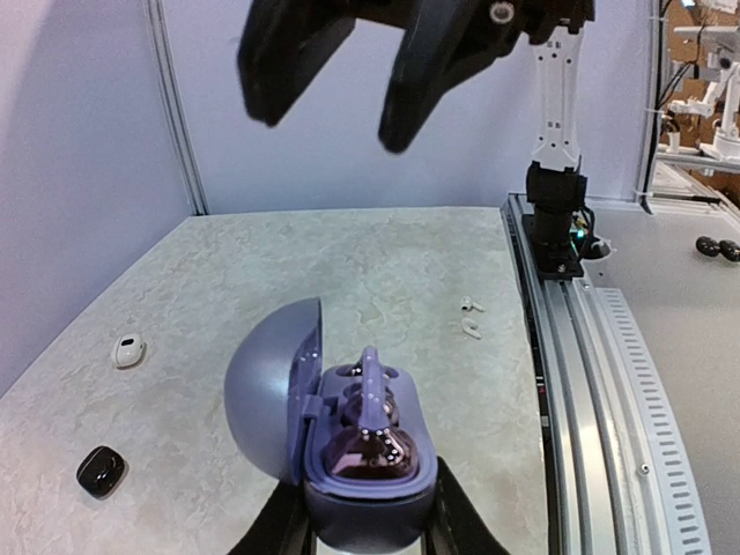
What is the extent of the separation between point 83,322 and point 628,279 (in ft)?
2.807

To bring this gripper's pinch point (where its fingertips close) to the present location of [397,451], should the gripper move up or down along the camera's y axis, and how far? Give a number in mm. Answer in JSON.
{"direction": "up", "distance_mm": 20}

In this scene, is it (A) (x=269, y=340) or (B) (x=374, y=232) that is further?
(B) (x=374, y=232)

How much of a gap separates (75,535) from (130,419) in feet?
0.498

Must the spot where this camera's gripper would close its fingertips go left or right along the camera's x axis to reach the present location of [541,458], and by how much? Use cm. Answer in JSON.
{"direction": "right", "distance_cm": 15.0}

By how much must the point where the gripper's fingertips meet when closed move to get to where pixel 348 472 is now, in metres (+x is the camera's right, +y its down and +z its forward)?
(-0.004, -0.017, -0.029)

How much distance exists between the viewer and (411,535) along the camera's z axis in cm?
6.4

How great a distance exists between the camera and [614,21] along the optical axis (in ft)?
1.716

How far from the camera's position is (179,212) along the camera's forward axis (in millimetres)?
870

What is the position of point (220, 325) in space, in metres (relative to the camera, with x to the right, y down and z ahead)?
(-0.197, 0.074, 0.501)

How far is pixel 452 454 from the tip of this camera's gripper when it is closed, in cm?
25.2

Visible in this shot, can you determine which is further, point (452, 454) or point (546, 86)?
point (546, 86)

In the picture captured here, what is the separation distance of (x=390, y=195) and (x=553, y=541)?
696 millimetres

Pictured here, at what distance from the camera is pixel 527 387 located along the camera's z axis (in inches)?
14.07

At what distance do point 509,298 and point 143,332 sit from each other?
0.508 meters

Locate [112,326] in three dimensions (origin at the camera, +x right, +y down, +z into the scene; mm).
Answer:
(-395, 87, 521)

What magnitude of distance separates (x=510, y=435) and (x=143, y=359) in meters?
0.445

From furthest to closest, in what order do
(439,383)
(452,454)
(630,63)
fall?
(630,63) → (439,383) → (452,454)

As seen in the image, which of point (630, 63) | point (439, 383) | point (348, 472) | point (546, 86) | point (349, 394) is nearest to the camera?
point (348, 472)

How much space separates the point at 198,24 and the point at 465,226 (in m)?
0.709

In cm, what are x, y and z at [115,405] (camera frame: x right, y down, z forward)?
(-30.0, 16.0, 38.5)

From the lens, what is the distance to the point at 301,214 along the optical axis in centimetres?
79.2

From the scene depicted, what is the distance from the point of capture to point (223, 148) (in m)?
0.845

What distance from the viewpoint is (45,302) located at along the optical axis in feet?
1.659

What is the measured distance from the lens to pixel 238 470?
313mm

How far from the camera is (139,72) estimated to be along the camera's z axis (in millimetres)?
681

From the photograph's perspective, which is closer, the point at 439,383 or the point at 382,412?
the point at 382,412
